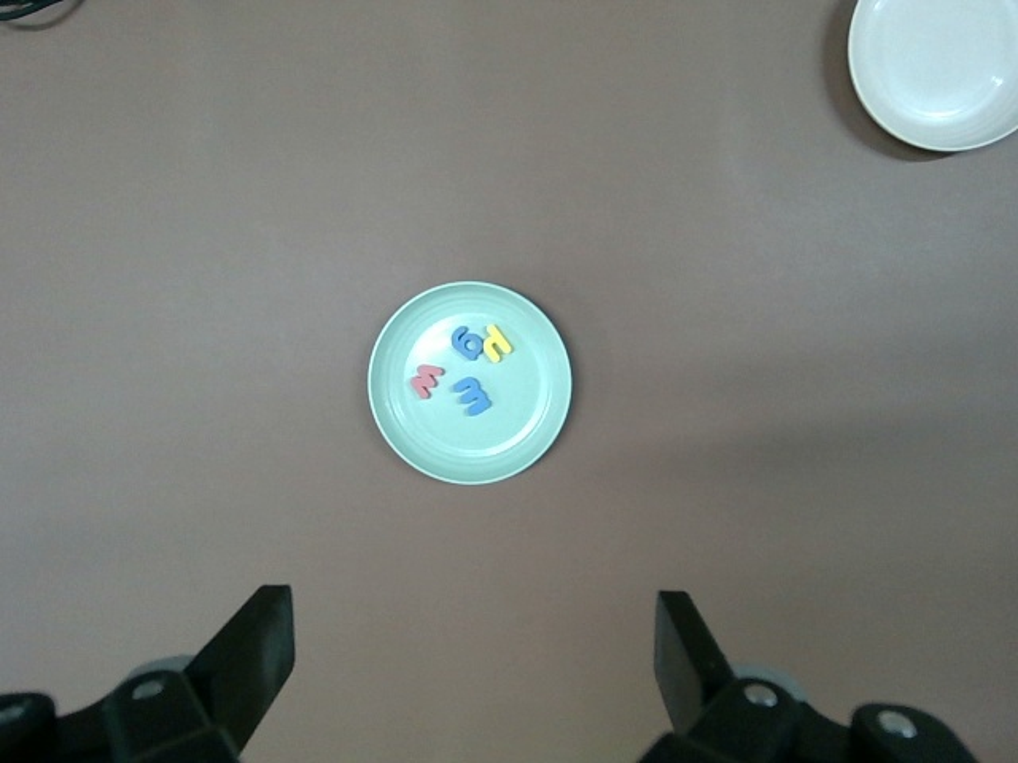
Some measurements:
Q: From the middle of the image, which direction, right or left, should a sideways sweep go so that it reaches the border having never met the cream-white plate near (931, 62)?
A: Left
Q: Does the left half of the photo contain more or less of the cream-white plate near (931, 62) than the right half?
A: Less
